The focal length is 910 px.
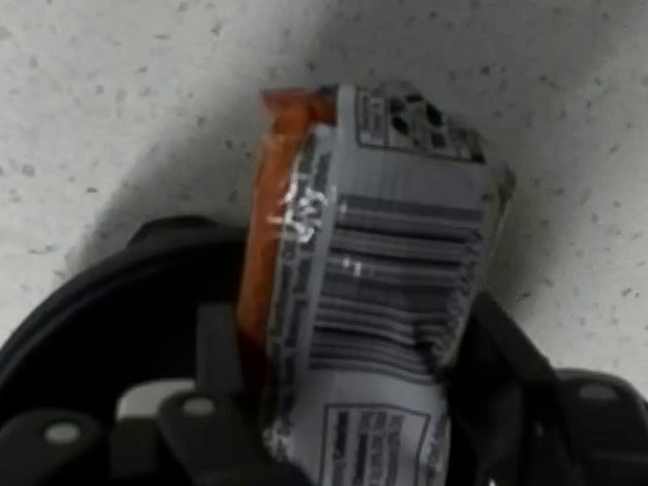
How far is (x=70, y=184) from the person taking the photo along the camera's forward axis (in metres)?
0.23

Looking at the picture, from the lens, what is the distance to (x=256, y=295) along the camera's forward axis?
0.15 metres

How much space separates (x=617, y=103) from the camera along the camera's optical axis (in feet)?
0.87

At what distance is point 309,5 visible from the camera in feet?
0.75

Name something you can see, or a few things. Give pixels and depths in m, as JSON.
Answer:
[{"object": "wrapped candy bar", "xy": [377, 281], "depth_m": 0.150}]

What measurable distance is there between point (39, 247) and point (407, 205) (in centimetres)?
11.9

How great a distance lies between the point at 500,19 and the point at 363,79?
0.04 m

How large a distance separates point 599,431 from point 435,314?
0.131 ft

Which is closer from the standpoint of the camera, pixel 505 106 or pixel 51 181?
pixel 51 181

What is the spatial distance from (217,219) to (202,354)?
0.10m

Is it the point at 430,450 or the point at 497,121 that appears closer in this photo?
the point at 430,450

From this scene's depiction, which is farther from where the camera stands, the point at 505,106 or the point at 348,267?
the point at 505,106

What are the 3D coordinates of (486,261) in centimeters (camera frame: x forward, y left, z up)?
(15.4, -2.6, -0.3)

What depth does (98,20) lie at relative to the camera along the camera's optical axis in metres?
0.21

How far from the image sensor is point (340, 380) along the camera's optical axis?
154 millimetres

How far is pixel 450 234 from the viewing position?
15.0cm

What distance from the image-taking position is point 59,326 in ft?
0.56

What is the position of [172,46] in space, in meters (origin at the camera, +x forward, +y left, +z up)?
(0.222, 0.037, 0.048)
